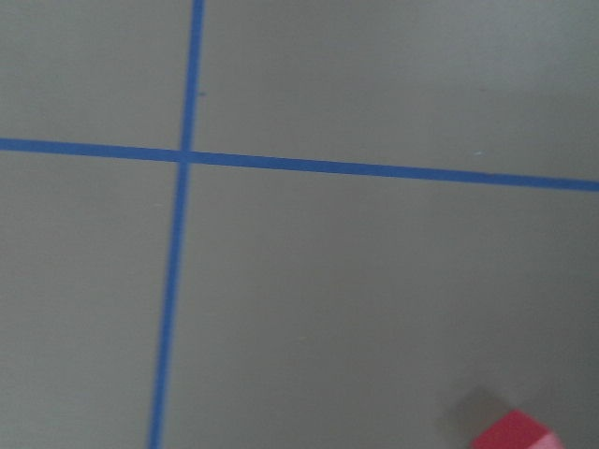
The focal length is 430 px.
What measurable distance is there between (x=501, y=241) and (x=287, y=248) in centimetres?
18.8

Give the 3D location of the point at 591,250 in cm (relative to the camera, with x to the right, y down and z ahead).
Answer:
(26.1, 2.1, 38.8)

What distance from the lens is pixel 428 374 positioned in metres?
0.37

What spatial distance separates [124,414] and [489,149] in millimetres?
385

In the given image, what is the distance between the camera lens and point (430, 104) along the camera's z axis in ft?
1.26

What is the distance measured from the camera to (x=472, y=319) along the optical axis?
0.38m

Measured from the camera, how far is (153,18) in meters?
0.37

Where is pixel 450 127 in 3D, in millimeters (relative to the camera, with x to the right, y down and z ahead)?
(134, -88, 385)

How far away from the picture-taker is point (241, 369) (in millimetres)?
363

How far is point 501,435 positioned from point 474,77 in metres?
0.31

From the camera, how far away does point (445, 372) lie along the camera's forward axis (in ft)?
1.23

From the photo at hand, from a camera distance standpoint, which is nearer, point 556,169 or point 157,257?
point 157,257

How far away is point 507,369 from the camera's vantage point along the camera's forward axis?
1.240 ft

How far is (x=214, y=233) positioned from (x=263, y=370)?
123mm

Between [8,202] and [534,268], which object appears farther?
[534,268]

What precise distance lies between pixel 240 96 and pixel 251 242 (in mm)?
126

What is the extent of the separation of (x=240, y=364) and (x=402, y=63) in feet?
0.97

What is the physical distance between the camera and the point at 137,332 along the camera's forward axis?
1.179 ft

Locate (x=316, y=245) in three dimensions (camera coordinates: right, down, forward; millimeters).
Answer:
(15, 16, 373)

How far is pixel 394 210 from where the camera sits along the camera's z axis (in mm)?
379

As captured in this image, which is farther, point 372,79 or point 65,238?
point 372,79
